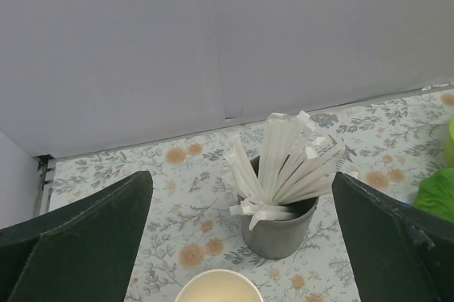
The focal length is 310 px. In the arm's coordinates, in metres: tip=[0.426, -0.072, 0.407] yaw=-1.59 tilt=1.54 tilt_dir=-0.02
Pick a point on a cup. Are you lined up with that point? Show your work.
Cup: at (221, 300)
Where the gripper would land if lowered straight down: (246, 287)
Error right in the image ≈ -0.031 m
Error up in the image ≈ 0.001 m
Image right, in the arm's axes = (cos(yaw), sin(yaw)) = (cos(-1.59), sin(-1.59)) = (-0.019, -1.000)
Image up, in the arm's axes = (-sin(yaw), cos(yaw)) = (1.000, -0.019)
Move = error right × image right + error up × image up = -0.031 × (-0.019, -1.000) + 0.001 × (1.000, -0.019) = (0.002, 0.031) m
Target = tip + move = (0.426, -0.072) + (0.002, 0.031) = (0.428, -0.041) m
Distance to move = √(0.002² + 0.031²) = 0.031 m
Lined up (within 0.02 m)? 0.031 ≥ 0.02, so no
